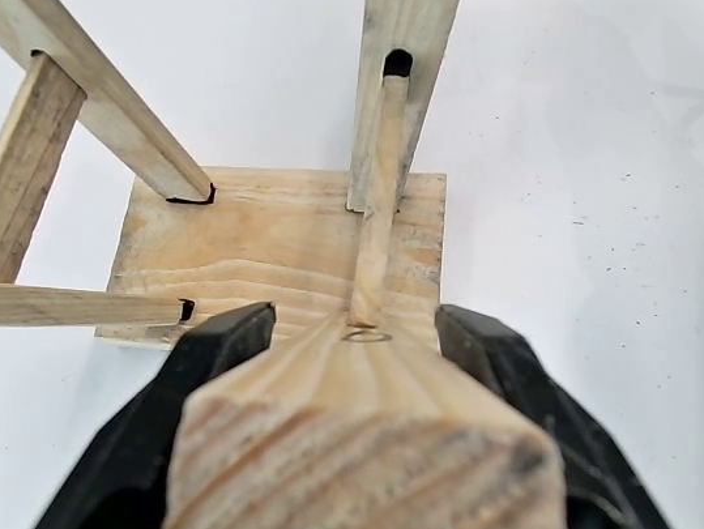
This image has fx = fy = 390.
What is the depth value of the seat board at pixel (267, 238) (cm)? approximately 24.6cm
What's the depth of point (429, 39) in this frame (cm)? approximately 13.3cm
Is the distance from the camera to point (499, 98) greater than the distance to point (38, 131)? yes
